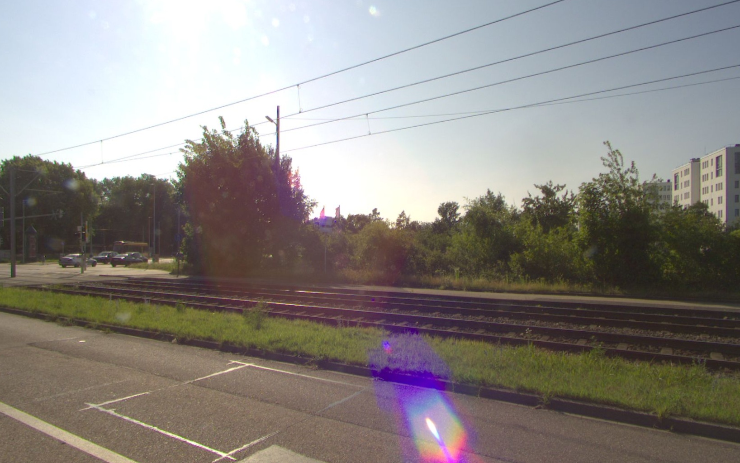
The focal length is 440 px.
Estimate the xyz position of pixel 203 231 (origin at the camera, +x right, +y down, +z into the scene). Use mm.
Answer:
(-13489, 47, 35258)

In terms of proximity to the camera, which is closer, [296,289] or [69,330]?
[69,330]

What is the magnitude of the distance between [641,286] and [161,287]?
68.6ft

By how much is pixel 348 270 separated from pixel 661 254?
1467cm

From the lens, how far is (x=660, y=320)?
11.2 m

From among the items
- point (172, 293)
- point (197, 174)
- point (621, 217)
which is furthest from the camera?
point (197, 174)

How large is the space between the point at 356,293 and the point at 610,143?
11745 millimetres

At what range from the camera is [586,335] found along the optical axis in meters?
8.91

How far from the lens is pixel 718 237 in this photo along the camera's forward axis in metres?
17.0

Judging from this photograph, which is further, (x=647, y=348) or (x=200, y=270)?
(x=200, y=270)

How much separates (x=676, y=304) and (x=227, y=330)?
1428cm

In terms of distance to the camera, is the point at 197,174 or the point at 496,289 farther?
the point at 197,174

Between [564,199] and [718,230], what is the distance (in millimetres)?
22489

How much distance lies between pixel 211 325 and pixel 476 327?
5.77 m

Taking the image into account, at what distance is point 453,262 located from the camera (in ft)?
79.2

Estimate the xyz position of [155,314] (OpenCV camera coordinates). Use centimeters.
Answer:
(-491, 182, 985)

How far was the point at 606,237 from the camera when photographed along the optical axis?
62.0 ft

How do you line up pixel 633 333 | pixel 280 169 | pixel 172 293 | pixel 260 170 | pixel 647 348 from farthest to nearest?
1. pixel 280 169
2. pixel 260 170
3. pixel 172 293
4. pixel 633 333
5. pixel 647 348

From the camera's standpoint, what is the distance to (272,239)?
99.4 feet

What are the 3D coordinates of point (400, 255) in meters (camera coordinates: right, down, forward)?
(1.64, 1.31, 24.99)

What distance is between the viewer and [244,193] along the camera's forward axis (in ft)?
101

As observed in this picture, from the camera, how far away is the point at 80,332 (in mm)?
8461

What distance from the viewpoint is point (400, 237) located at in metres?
27.1
